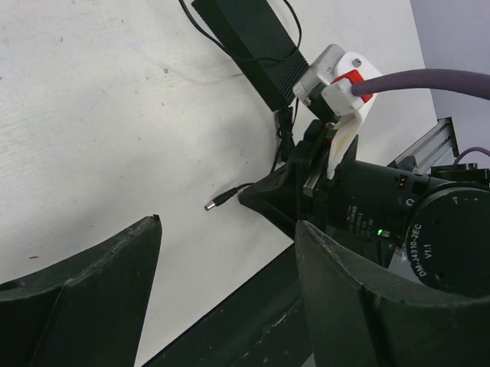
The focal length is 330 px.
how far left-right is the ribbed black box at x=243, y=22 relative to the hand
[centimeters] Use a full sentence.
Answer:
The side offset from the fingertips to the ribbed black box works out to 0.7cm to the right.
how much further forward from the gripper tips to the ribbed black box
[centimeters] Use a full sentence.
Answer:
For the fingertips to be even with the ribbed black box, the arm must advance 24.9cm.
